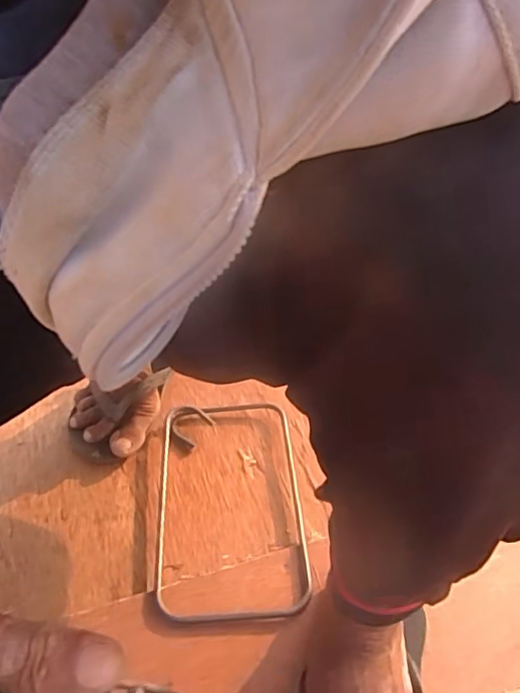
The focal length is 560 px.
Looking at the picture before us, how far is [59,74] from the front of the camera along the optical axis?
0.393 ft

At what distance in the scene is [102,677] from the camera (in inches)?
7.84

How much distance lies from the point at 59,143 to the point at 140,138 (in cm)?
1.9

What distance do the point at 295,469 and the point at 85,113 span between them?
545 millimetres

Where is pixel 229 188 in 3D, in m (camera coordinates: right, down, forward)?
(-0.005, -0.028, 0.101)

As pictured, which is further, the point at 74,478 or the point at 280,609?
the point at 74,478

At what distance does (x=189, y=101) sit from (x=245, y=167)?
20 mm

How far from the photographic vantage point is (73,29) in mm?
120

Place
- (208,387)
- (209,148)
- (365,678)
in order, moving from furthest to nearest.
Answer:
(208,387)
(365,678)
(209,148)

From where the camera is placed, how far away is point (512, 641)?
49.2 cm

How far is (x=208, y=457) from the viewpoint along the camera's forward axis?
646 millimetres

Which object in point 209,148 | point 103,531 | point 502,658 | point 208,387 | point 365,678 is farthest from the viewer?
point 208,387

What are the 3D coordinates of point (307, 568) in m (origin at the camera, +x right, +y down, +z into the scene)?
(0.044, 0.208, 0.529)

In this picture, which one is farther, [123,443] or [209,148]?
[123,443]

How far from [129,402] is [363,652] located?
360 mm

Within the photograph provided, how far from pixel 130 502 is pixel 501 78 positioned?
56.1 centimetres

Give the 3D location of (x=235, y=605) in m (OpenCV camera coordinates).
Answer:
(-0.022, 0.232, 0.507)

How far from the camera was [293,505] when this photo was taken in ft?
1.933

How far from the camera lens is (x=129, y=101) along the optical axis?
0.112 metres

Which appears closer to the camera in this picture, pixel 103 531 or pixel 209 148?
pixel 209 148

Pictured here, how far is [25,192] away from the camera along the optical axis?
119mm

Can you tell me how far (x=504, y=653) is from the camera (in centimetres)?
48.4

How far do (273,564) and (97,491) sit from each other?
0.205 meters
